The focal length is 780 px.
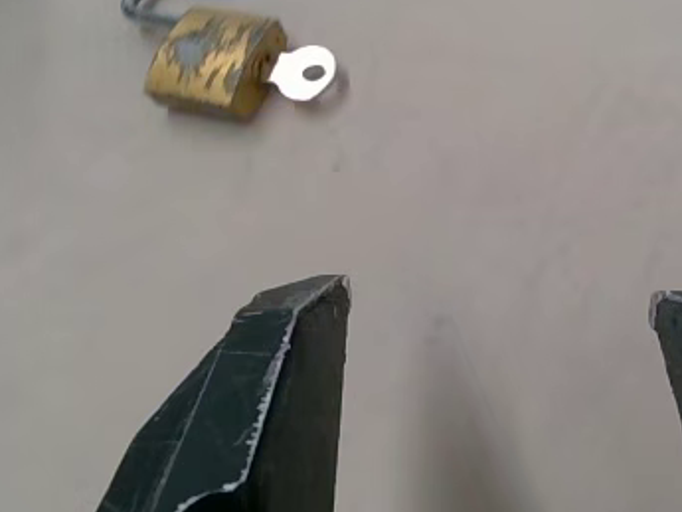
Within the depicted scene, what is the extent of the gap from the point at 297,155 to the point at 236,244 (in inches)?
0.93

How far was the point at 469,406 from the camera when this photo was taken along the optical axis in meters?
0.135

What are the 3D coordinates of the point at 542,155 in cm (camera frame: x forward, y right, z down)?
(15.3, 4.0, -2.0)

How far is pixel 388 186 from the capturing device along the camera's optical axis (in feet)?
0.529

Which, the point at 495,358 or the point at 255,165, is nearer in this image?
the point at 495,358

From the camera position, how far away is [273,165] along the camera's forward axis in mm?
172

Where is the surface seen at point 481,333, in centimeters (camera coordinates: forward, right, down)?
(14.1, 2.6, 1.4)

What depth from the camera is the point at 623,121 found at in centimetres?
15.0

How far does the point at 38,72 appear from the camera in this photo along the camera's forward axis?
0.677 feet

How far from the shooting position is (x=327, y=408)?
89 millimetres

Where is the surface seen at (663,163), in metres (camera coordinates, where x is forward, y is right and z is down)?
(0.143, 0.061, -0.018)

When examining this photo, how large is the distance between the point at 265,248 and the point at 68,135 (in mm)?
63

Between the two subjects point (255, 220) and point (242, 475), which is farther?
point (255, 220)

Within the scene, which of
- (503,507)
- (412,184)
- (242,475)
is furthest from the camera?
(412,184)

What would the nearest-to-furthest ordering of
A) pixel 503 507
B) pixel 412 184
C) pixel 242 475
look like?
pixel 242 475 < pixel 503 507 < pixel 412 184

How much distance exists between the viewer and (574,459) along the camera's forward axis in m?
0.124

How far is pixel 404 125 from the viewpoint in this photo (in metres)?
0.167

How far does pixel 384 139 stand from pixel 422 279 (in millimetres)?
34

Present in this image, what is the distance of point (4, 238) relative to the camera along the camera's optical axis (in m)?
0.183

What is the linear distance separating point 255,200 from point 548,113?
63 millimetres

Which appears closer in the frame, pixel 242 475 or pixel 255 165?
pixel 242 475

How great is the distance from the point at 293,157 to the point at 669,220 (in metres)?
0.079
